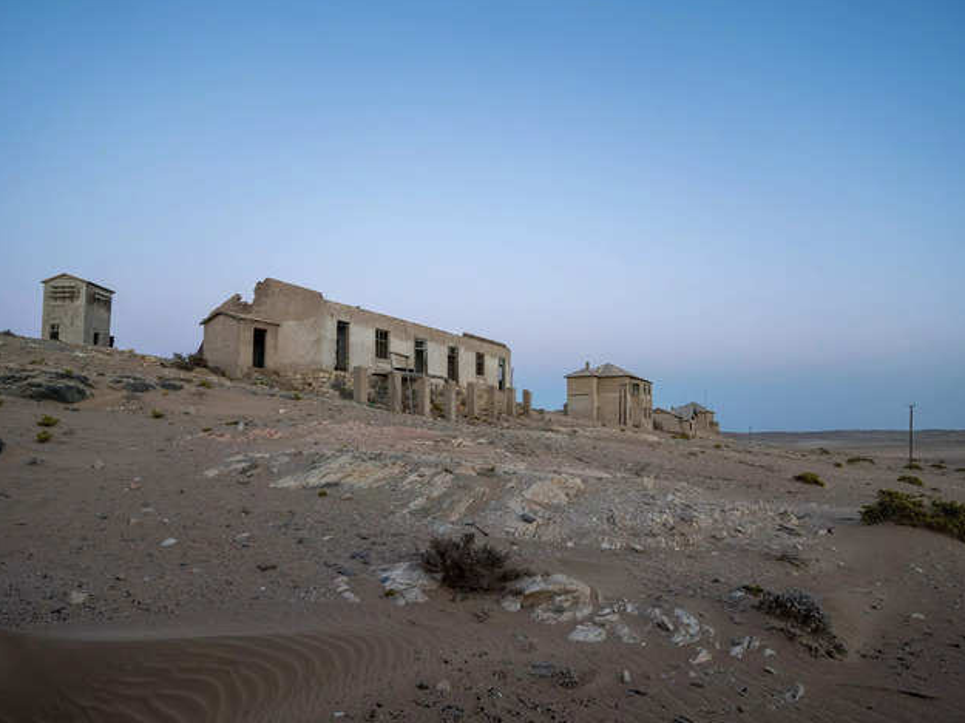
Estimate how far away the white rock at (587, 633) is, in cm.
485.9
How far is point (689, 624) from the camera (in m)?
4.95
